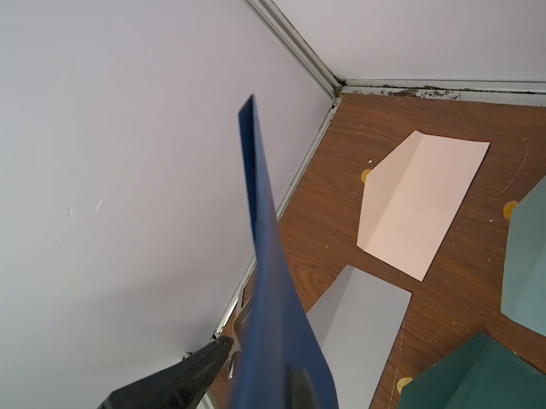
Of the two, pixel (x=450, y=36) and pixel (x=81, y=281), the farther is pixel (x=81, y=281).
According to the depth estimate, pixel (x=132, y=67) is 556mm from the camera.
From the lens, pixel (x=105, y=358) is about 660mm away.
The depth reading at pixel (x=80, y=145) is 540mm.
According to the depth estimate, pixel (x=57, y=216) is 545mm from the camera.
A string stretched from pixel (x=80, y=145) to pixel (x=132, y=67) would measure 157mm.
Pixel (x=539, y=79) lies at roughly 483mm from the camera.
